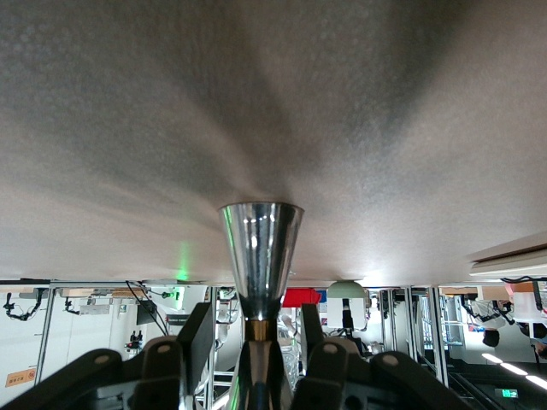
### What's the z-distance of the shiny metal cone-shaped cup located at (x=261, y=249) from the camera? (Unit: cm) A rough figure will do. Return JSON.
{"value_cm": 14}

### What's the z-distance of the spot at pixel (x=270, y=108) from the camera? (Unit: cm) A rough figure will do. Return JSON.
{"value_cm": 7}

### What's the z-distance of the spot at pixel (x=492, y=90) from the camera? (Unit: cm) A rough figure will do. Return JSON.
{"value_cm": 6}

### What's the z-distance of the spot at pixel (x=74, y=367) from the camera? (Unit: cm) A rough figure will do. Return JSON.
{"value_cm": 10}

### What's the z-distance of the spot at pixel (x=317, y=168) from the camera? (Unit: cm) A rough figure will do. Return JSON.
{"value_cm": 10}

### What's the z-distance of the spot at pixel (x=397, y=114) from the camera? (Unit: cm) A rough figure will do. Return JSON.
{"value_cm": 7}

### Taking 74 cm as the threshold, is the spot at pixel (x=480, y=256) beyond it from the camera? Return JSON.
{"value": false}

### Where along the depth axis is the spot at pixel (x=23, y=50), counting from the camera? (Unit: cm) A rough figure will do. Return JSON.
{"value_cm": 5}

